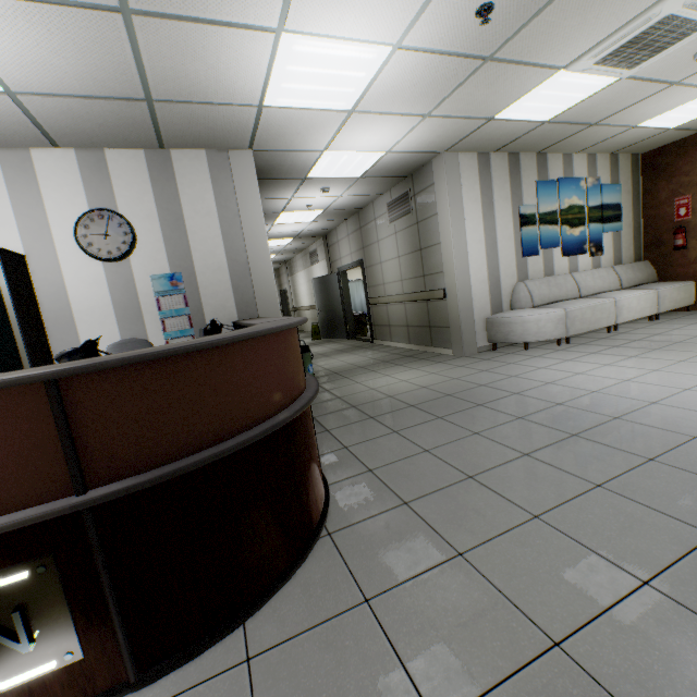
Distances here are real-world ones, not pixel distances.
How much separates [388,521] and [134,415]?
4.77 ft

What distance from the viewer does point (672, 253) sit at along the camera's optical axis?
7.08m

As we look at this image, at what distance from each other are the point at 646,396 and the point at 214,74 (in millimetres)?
4728

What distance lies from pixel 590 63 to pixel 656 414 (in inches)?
137

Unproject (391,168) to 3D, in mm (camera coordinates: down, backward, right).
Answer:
(-3018, -5836, 720)

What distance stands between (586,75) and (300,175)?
381 centimetres

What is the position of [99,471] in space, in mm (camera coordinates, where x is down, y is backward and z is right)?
(418, -1188, -849)

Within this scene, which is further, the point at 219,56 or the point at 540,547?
the point at 219,56

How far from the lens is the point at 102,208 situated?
12.7 feet

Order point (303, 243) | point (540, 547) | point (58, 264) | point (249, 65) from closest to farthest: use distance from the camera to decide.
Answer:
point (540, 547) → point (249, 65) → point (58, 264) → point (303, 243)

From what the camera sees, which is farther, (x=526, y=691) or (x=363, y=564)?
(x=363, y=564)

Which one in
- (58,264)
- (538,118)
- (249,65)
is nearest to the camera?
(249,65)

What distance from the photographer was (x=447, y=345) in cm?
635

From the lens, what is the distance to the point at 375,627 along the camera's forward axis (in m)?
1.37

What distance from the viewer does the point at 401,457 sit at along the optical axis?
2.72 m

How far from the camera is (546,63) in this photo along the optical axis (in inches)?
138

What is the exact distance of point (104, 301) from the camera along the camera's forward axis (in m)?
3.98

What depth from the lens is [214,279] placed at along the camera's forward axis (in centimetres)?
440

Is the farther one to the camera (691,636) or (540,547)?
(540,547)

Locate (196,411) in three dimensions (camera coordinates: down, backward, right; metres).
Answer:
(0.24, -1.36, -0.59)

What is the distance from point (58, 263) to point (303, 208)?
477 centimetres

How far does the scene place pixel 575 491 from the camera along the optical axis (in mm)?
2004

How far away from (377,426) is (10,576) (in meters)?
2.70
